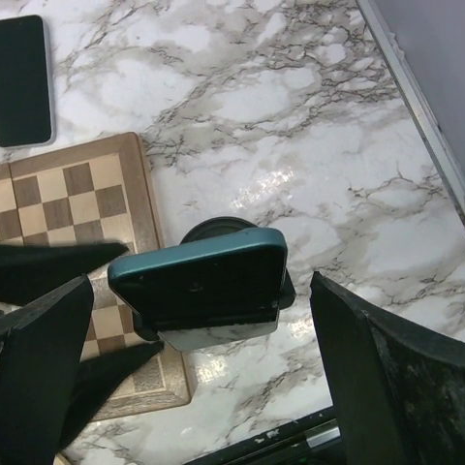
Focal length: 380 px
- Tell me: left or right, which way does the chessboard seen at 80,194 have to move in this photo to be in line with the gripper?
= right
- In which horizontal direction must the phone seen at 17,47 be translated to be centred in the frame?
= right
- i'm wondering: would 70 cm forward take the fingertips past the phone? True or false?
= true
